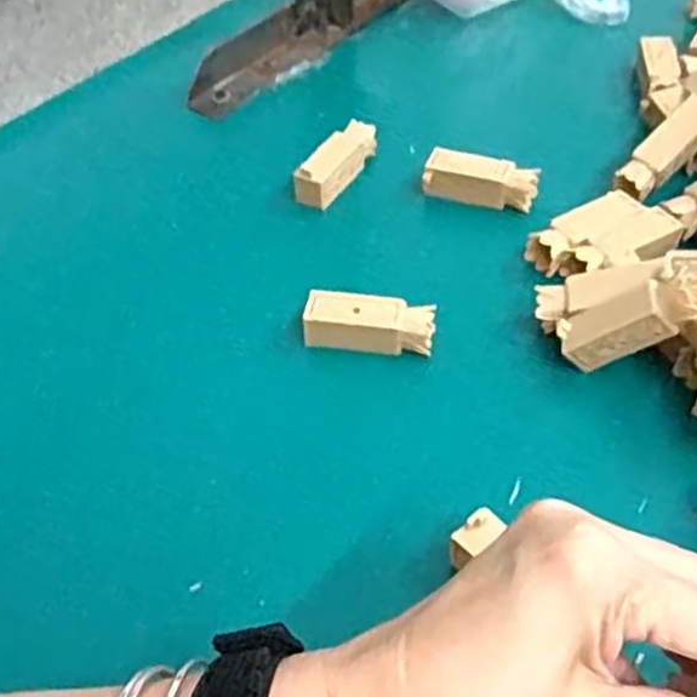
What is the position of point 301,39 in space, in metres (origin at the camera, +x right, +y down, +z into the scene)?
(-0.033, -0.216, 0.613)

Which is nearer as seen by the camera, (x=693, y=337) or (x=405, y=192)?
(x=693, y=337)

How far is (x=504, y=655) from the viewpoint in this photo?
0.672 ft

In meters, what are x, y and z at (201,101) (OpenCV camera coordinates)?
(-0.096, -0.160, 0.566)

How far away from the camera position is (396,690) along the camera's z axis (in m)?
0.207

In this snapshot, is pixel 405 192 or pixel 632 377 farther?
pixel 405 192

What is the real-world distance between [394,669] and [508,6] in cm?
55.9

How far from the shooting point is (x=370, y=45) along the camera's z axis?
629 mm

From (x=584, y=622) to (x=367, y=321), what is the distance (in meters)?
0.217

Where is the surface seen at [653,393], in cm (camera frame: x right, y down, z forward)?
(13.8, 2.0, 38.8)

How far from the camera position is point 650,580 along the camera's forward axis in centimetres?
21.4

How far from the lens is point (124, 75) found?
587 millimetres

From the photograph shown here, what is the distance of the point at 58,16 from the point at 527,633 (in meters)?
2.339

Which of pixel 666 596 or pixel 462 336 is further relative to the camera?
pixel 462 336

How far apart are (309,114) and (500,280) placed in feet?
0.658

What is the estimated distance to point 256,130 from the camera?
55.6 cm

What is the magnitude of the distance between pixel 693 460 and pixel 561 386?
0.066 m

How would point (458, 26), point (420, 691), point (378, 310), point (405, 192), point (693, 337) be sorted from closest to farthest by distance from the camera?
point (420, 691) → point (693, 337) → point (378, 310) → point (405, 192) → point (458, 26)

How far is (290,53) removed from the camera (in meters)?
0.604

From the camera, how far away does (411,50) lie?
0.632 meters

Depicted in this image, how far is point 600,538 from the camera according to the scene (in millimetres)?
213

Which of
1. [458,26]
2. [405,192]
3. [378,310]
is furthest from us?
[458,26]

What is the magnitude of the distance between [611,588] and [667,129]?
1.086ft
